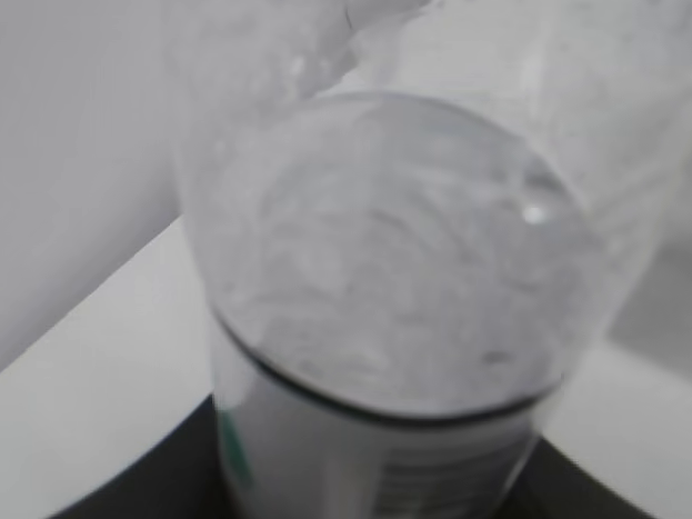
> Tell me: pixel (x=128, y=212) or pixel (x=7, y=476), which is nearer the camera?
Pixel (x=7, y=476).
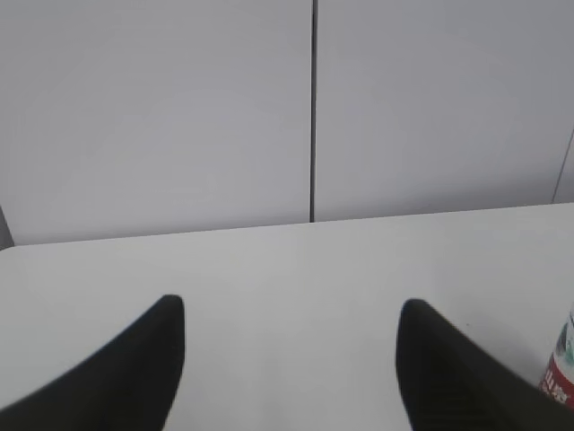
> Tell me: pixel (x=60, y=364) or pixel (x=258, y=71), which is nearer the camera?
Pixel (x=60, y=364).
